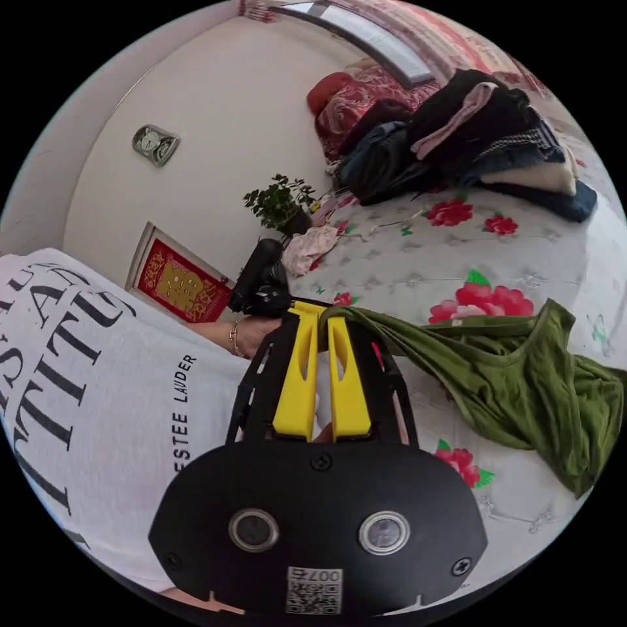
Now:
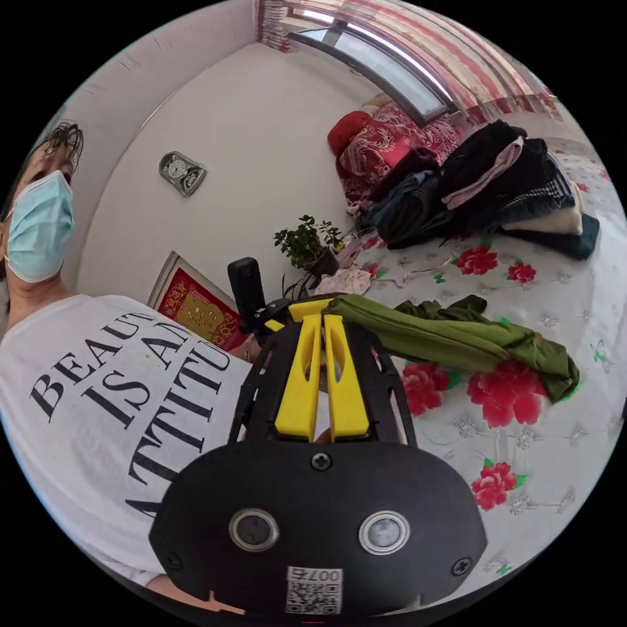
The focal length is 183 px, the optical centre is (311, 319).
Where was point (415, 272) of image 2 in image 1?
[383, 226]
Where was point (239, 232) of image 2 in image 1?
[213, 197]
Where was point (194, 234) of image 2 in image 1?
[168, 203]
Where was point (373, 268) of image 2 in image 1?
[343, 225]
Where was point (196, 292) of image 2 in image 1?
[175, 262]
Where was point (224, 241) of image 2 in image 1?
[198, 207]
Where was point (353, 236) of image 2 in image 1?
[330, 195]
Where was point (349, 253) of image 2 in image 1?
[324, 213]
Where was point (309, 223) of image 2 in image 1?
[282, 182]
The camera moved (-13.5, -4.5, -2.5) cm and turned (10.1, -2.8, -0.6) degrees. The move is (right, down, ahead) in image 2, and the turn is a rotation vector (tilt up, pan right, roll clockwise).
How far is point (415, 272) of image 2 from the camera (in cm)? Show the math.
In image 1: (383, 226)
Lens distortion: too large to triangulate
Estimated depth ≈ 72.0 cm
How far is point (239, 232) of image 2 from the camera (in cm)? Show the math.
In image 1: (213, 197)
Lens distortion: too large to triangulate
Estimated depth ≈ 165.8 cm
